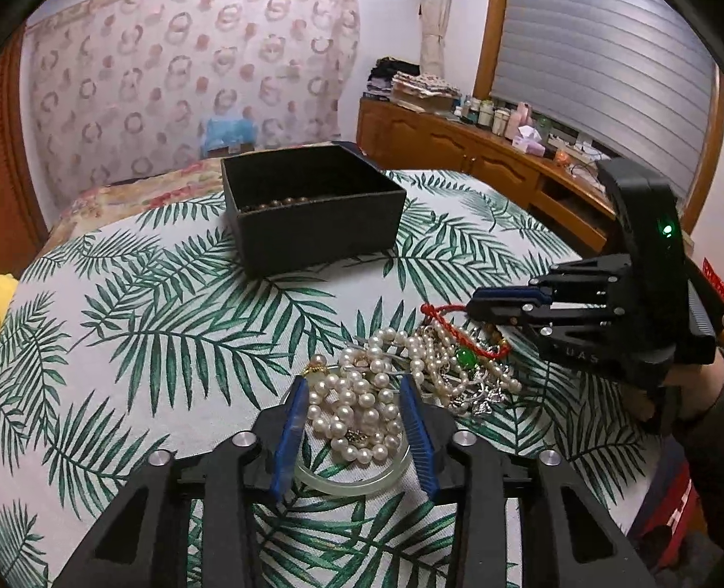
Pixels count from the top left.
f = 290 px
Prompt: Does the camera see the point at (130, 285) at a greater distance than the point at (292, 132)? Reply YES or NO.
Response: NO

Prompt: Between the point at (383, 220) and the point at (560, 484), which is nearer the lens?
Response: the point at (560, 484)

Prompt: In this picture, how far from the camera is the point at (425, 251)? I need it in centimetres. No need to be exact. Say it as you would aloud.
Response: twenty-six centimetres

